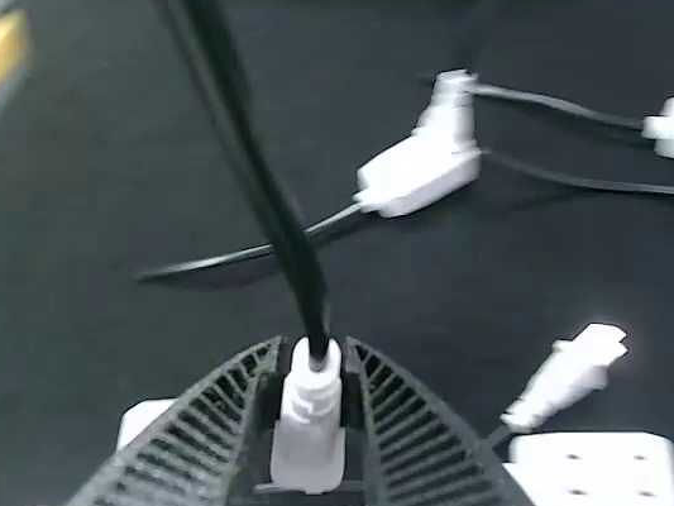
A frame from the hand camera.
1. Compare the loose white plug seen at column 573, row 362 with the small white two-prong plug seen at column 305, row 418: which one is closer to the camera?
small white two-prong plug
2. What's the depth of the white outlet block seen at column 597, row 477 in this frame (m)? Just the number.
0.192
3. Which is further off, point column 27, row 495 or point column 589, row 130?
point column 589, row 130
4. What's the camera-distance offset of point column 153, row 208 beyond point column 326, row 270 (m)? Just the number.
0.046
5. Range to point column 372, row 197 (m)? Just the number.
0.288
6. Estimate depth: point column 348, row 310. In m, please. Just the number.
0.263
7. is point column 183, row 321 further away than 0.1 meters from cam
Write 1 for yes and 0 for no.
1
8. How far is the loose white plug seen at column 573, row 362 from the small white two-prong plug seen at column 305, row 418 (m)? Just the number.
0.144
